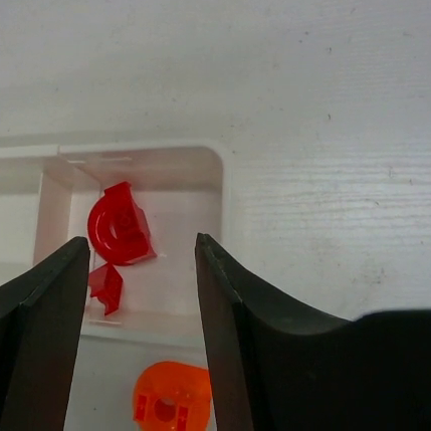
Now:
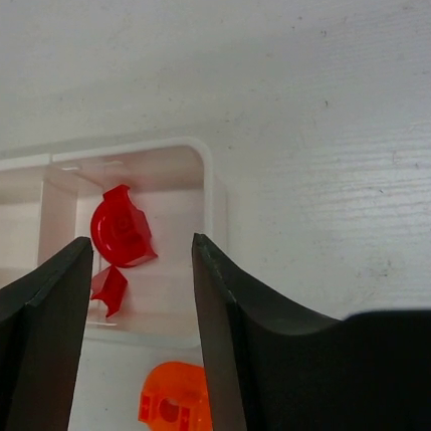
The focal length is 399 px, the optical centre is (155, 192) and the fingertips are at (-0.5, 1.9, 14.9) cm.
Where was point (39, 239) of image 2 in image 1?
[36, 234]
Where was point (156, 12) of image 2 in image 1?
[162, 10]
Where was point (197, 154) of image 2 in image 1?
[216, 156]
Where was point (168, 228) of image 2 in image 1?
[167, 227]
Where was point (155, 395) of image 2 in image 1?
[150, 395]
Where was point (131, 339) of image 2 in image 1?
[126, 337]
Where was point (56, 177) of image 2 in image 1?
[55, 169]
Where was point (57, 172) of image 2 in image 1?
[59, 164]
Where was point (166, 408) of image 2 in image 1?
[161, 408]
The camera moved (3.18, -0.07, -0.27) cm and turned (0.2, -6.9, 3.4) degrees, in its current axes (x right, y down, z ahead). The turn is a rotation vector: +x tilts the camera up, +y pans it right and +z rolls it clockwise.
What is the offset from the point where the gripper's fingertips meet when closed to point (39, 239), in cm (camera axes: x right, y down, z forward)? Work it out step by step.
Match in image 1: (36, 234)
Lens distortion: small
Corrected for the turn = (36, 234) rotated by (-0.2, 6.9, -3.4) degrees = (89, 240)
Disparity in x = 89 - 39 = 50 px
Pixels from centre = 89 - 155 = -66 px
Depth = (focal length · move right - pixels from centre · move ahead) / disparity = (399 · 3.18 - (-66) · (-0.27)) / 50 = (1268.82 - 17.82) / 50 = 1251 / 50 = 25.0 cm
Right of the camera = (x - centre x) · depth / focal length = (39 - 155) · 25.0 / 399 = -7.3 cm
Down from the camera = (y - centre y) · depth / focal length = (239 - 192) · 25.0 / 399 = 2.9 cm
Offset = (right, down, depth) - fingertips = (-7.3, 2.9, 25.0) - (-0.5, 1.9, 14.9) = (-6.8, 1.0, 10.1) cm
Between the fingers? no
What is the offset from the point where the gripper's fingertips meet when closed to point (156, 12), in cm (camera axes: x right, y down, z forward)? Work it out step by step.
Match in image 1: (162, 10)
Lens distortion: small
Corrected for the turn = (162, 10) rotated by (-0.2, 6.9, -3.4) degrees = (199, 9)
Disparity in x = 199 - 156 = 43 px
Pixels from centre = 199 - 155 = 44 px
Depth = (focal length · move right - pixels from centre · move ahead) / disparity = (399 · 3.18 - 44 · (-0.27)) / 43 = (1268.82 - (-11.88)) / 43 = 1280.7 / 43 = 29.8 cm
Right of the camera ≈ 0.0 cm
Down from the camera ≈ -13.6 cm
Offset = (right, down, depth) - fingertips = (0.0, -13.6, 29.8) - (-0.5, 1.9, 14.9) = (0.5, -15.5, 14.9) cm
Between the fingers? no
